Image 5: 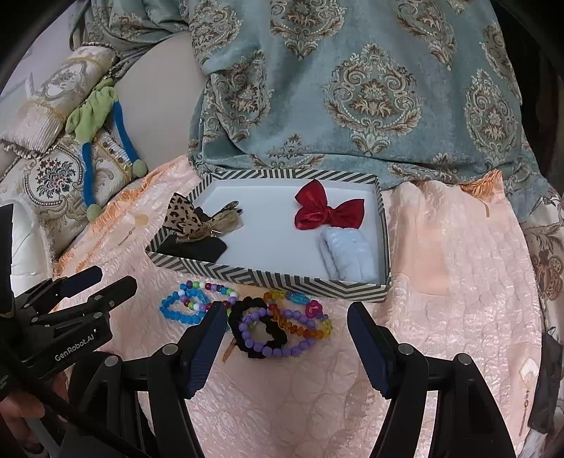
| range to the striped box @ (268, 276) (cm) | 23 |
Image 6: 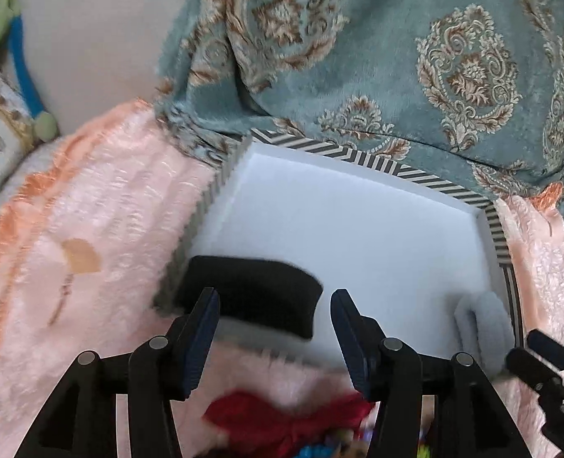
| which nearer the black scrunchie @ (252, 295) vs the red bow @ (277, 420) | red bow |
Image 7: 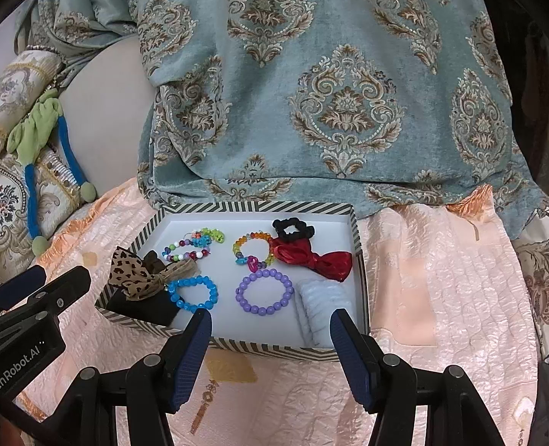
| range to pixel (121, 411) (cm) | 15 |
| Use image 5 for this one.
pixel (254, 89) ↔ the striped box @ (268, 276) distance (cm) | 47 |
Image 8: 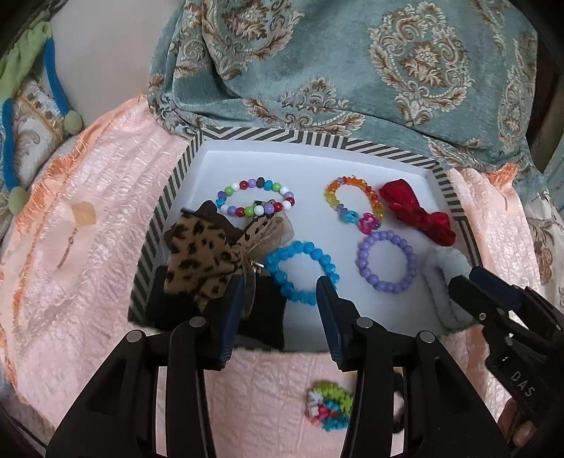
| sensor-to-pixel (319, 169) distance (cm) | 25 |
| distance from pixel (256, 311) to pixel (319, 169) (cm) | 18 |
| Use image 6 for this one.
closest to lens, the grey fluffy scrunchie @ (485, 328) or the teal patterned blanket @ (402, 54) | grey fluffy scrunchie |
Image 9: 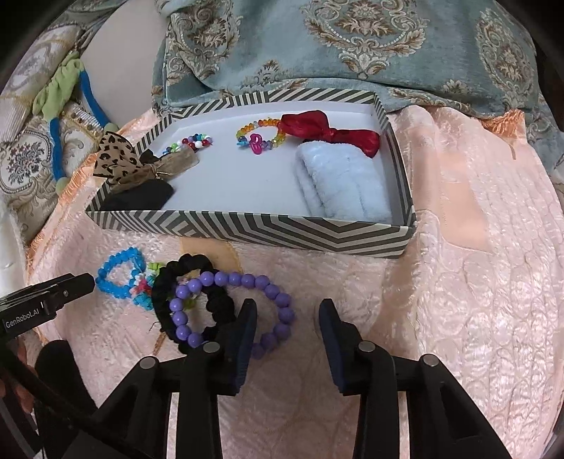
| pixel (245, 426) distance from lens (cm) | 9 |
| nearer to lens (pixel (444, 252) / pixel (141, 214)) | pixel (444, 252) |
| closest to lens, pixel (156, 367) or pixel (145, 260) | pixel (156, 367) |
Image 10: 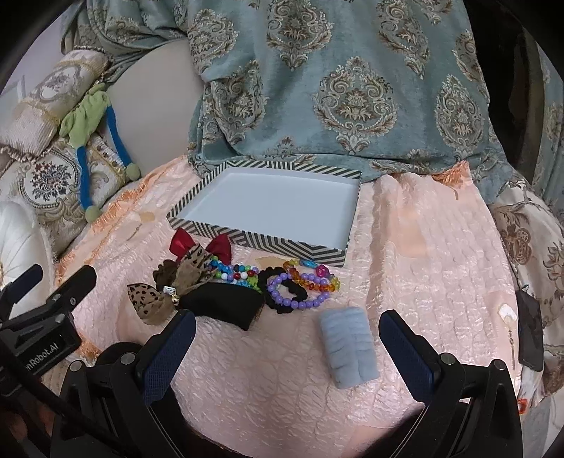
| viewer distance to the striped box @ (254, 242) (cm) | 32 |
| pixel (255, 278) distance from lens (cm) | 28 |
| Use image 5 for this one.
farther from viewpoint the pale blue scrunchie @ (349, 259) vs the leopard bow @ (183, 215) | leopard bow |
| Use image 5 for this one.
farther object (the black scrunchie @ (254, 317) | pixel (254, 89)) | pixel (254, 89) |
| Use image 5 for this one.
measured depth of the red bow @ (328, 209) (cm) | 30 |
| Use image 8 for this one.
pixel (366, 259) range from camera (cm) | 19 |
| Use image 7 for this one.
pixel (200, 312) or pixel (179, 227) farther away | pixel (179, 227) |
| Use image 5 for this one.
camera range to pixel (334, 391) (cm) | 16 |
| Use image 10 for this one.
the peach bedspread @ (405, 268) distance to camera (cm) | 28 |
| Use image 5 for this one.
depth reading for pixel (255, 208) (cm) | 37 |
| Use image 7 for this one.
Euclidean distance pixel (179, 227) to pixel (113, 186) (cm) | 48 |
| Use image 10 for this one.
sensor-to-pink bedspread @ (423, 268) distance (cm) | 27 |
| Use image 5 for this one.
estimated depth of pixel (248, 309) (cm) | 22 |
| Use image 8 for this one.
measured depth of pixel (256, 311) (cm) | 14 |
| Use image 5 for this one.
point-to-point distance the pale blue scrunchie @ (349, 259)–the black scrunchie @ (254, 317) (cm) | 12 |
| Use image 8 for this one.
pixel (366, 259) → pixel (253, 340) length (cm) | 12 |
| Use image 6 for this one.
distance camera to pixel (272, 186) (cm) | 28 |
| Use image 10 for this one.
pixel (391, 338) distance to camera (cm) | 9 |
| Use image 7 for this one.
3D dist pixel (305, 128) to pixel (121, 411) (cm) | 50 |
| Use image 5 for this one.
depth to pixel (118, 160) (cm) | 61 |
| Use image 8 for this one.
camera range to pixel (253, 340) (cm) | 13 |
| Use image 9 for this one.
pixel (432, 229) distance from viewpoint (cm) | 12 |
